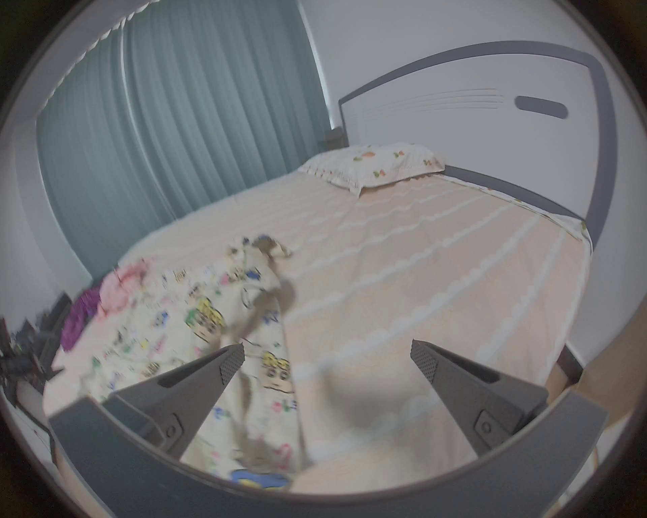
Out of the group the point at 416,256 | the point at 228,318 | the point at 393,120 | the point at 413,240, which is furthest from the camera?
the point at 393,120

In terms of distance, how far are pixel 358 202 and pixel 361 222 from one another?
0.12 meters

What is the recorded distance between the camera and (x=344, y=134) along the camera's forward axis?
1.16m

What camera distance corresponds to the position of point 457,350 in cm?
13.0

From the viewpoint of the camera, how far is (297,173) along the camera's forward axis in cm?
106.5

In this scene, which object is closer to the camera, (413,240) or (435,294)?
(435,294)

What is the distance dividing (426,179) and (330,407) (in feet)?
2.16

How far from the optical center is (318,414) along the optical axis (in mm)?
119

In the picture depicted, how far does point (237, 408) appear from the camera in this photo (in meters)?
0.12

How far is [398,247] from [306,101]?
1658 millimetres

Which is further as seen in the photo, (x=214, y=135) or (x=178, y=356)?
(x=214, y=135)

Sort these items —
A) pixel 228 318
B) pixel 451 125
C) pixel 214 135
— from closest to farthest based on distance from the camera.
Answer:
pixel 228 318, pixel 451 125, pixel 214 135

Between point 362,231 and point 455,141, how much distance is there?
55.2 centimetres

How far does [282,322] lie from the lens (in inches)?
8.21

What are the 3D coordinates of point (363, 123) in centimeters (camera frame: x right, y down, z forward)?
(24.7, -82.9, 88.3)

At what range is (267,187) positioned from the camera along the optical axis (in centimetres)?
92.1

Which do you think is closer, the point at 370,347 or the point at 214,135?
the point at 370,347

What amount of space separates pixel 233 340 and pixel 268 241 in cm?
17.9

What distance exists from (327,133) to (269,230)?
139.0 centimetres

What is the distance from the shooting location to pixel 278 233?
0.40 metres

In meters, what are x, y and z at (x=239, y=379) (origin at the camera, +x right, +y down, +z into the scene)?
(-0.085, 0.122, 0.146)

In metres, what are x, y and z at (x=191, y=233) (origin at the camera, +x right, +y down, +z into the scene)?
(-0.565, -0.111, 0.632)

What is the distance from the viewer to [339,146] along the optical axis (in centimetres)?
128.8
